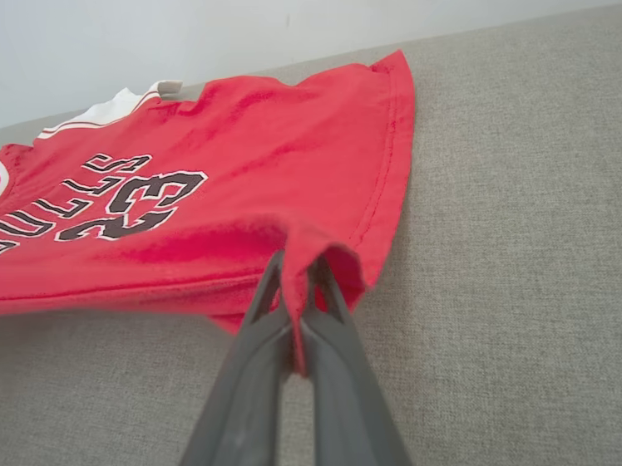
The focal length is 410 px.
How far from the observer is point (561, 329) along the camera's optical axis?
0.559 feet

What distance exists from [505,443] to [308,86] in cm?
30.1

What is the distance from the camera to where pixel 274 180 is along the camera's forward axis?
0.275 metres

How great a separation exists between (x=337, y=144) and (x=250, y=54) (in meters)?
0.407

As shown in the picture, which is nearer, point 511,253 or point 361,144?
point 511,253

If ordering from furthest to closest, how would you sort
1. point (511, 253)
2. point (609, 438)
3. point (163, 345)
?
point (163, 345), point (511, 253), point (609, 438)

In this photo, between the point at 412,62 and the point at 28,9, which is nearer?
the point at 412,62

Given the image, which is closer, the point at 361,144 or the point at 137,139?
the point at 361,144

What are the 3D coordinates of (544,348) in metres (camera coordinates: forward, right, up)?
(0.167, 0.098, -0.048)

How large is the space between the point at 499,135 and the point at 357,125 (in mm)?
95

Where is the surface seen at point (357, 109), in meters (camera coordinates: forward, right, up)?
(0.308, 0.035, 0.092)

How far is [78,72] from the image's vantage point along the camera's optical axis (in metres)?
0.722

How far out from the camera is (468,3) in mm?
507

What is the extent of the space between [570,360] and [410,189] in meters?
0.124

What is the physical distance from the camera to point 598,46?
0.306 meters

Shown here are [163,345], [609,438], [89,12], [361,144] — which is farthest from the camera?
[89,12]

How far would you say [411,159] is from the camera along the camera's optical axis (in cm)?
26.2

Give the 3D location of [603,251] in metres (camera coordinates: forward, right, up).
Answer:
(0.187, 0.136, -0.008)

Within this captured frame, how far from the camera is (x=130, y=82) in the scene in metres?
0.708

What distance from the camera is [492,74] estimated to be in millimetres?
313

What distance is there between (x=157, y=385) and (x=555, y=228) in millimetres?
220

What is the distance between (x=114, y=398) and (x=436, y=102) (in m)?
0.286

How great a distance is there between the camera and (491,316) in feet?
0.601
